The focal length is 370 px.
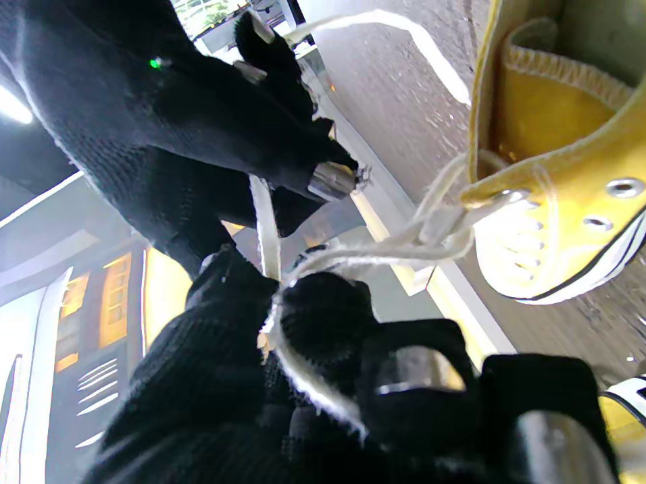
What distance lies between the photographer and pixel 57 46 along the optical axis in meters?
0.10

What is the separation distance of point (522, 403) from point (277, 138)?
3.42 inches

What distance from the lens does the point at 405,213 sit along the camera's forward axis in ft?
1.92

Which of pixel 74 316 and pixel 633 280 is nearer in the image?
pixel 633 280

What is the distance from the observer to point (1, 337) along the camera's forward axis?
83.0cm

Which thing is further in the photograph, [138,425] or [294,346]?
[294,346]

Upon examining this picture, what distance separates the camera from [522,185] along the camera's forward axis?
100 millimetres

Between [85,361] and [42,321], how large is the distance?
0.19 meters

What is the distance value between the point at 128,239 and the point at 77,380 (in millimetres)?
305

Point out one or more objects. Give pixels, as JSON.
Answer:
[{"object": "white lace", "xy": [312, 377]}]

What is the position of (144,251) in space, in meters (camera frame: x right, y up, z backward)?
(-0.372, -0.022, -0.810)

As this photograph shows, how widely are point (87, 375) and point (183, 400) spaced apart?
76.7 centimetres

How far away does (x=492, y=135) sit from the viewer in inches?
4.44

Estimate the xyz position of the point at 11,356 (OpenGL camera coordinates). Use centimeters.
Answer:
(-63.1, -23.3, -78.5)

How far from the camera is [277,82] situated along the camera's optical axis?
0.16m

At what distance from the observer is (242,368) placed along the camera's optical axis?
0.229ft

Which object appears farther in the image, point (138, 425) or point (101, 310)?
point (101, 310)

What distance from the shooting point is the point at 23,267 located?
0.94 meters
